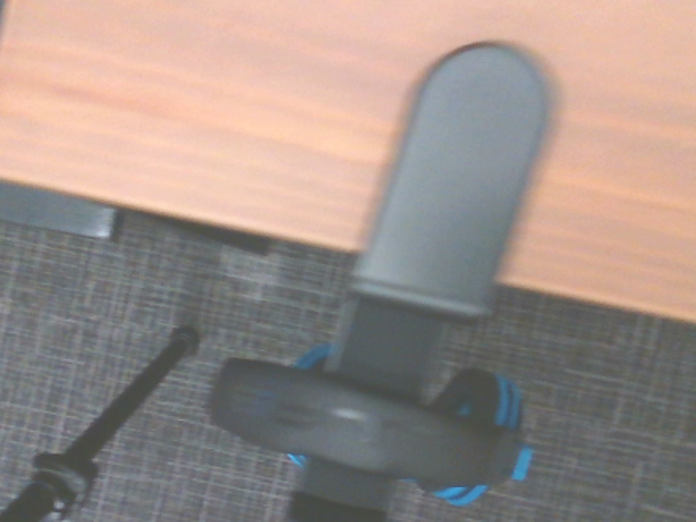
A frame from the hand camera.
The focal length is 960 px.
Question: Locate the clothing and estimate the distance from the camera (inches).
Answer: I can't tell, because I don't see any clothing.

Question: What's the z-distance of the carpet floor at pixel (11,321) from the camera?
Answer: Looks like 40.1 in.

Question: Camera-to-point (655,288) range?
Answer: 10.1 in from the camera.

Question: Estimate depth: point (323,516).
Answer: Roughly 13.8 in from the viewpoint.

